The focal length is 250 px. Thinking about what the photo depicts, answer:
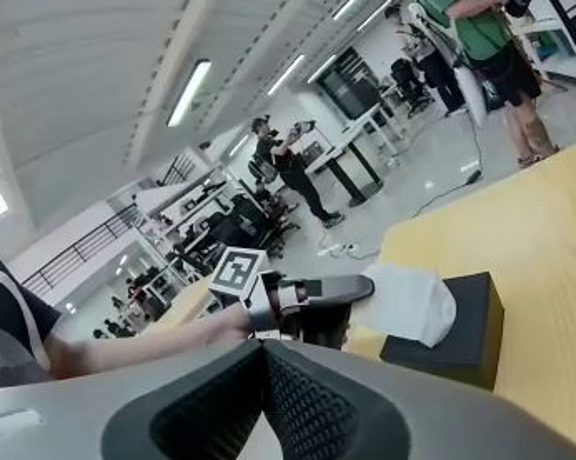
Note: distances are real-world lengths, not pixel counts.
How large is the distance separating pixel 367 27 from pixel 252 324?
222.45 inches

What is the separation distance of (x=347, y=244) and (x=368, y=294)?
2.33m

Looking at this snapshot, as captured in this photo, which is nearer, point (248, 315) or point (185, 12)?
point (248, 315)

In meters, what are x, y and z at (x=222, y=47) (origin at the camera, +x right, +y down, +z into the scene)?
(-0.873, -2.532, 2.914)

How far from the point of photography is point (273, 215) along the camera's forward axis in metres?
4.40

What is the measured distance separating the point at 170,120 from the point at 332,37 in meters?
3.40

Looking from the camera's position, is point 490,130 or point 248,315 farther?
point 490,130

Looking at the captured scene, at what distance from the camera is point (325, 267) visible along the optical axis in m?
2.48

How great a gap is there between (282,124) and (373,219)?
278.3cm

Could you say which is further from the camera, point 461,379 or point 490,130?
point 490,130

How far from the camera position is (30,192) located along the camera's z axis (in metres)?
2.13

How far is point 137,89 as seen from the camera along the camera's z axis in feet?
7.94

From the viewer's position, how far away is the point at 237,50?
128.73 inches

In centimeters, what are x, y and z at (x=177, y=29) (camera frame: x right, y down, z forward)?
(-113.6, -212.4, 204.2)

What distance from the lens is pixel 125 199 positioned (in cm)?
432.2

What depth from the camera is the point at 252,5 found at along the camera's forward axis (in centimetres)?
251.8

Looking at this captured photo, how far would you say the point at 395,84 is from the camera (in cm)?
427.9

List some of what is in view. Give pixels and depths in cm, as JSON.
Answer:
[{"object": "tissue", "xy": [412, 299], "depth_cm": 26.5}, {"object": "box", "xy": [456, 339], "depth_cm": 22.3}]
